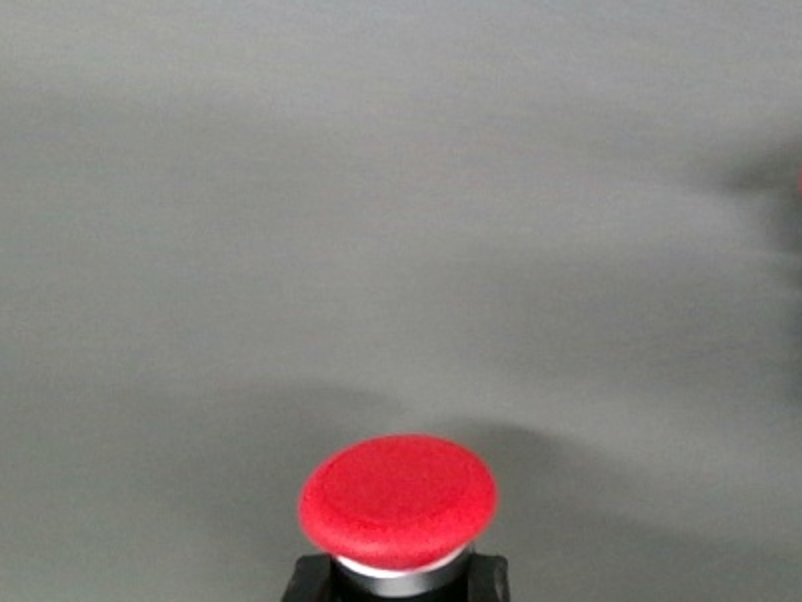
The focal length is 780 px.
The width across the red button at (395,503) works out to 3.7 centimeters.
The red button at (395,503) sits 14.5 centimeters from the camera.
